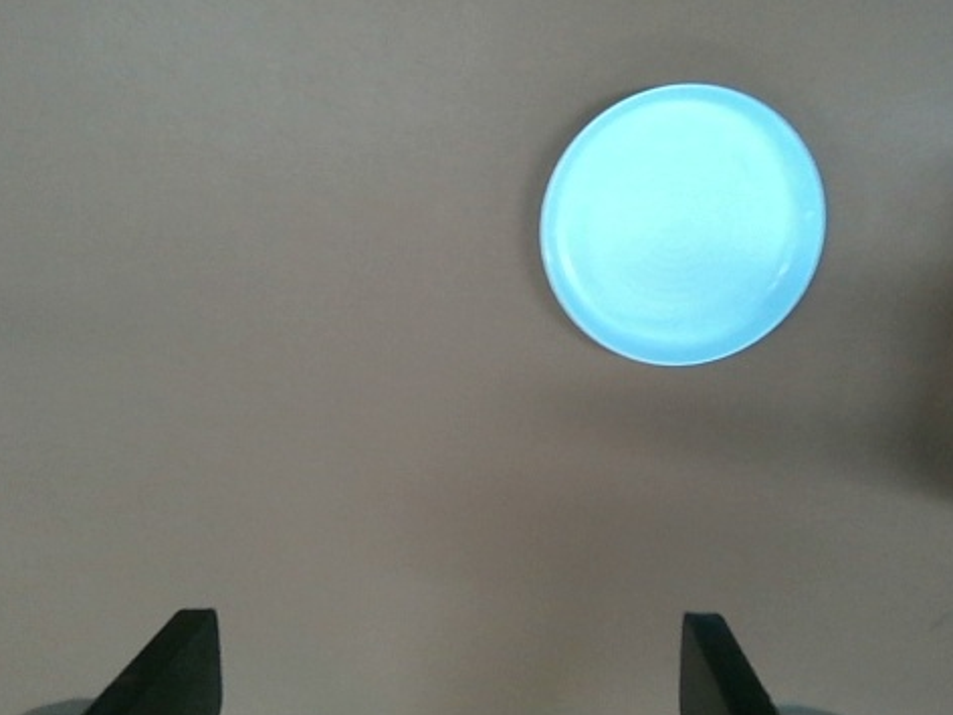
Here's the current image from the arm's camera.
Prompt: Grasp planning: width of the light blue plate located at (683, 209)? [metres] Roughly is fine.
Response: 0.19

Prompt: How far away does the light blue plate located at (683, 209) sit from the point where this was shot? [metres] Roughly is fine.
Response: 0.53

